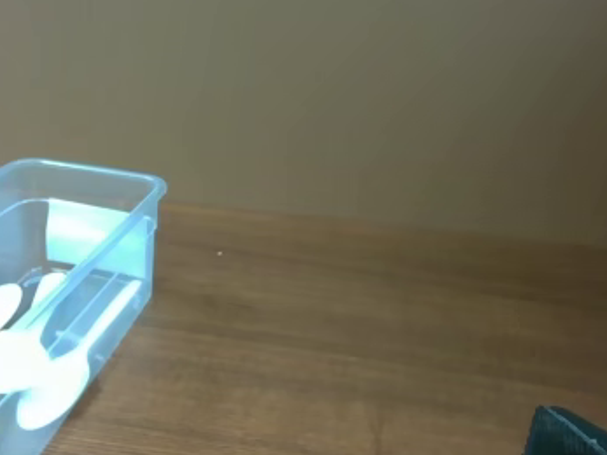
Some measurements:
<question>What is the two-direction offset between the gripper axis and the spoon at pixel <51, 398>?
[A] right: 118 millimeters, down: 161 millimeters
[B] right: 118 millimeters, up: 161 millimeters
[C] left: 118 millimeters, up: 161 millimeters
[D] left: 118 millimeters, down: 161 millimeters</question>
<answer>D</answer>
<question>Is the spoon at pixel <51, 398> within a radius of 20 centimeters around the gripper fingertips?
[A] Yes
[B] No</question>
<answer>B</answer>
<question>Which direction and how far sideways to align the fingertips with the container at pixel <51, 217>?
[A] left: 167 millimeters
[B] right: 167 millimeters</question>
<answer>A</answer>
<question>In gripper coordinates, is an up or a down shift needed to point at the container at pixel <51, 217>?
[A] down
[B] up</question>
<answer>A</answer>
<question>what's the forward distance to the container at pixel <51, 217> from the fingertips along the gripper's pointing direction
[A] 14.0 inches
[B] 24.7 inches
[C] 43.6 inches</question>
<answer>A</answer>
